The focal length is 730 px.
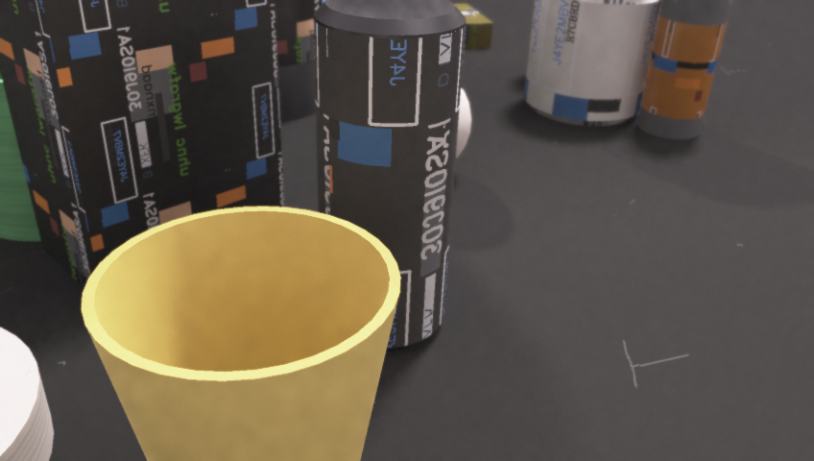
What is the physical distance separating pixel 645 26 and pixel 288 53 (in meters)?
0.245

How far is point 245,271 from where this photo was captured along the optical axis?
0.786 feet

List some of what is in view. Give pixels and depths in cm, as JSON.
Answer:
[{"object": "can", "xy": [393, 137], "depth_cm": 24.9}]

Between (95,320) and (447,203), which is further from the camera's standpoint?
(447,203)

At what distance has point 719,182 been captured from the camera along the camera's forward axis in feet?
1.493

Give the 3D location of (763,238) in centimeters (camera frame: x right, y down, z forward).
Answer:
(19.3, 0.4, 39.4)

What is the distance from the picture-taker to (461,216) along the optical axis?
40.3 cm

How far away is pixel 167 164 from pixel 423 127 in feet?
0.411

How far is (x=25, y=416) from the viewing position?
227mm

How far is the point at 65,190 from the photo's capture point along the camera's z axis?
302mm

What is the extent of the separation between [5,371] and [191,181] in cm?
11.3

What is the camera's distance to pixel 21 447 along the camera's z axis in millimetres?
223

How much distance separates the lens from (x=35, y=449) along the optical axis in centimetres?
23.1

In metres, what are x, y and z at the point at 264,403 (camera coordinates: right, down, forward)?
(-0.033, 0.040, 0.170)

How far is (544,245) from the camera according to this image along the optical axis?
1.244 ft

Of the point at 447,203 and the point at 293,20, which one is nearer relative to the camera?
the point at 447,203

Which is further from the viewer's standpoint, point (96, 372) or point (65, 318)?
point (65, 318)

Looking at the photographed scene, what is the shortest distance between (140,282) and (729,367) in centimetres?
22.9
